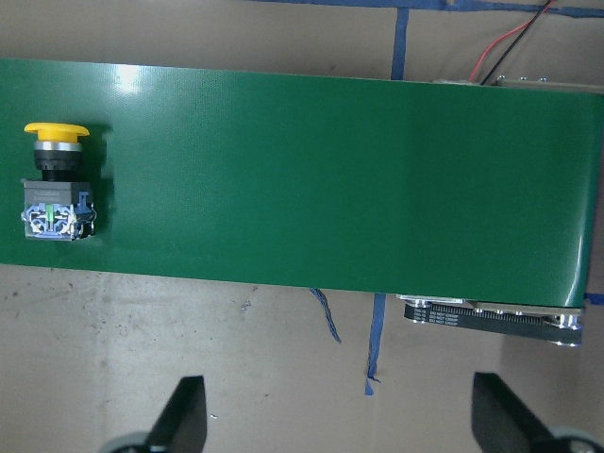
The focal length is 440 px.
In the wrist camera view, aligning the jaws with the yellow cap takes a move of 18.5 cm to the left and 10.6 cm up.
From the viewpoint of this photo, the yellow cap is 29.7 cm away.
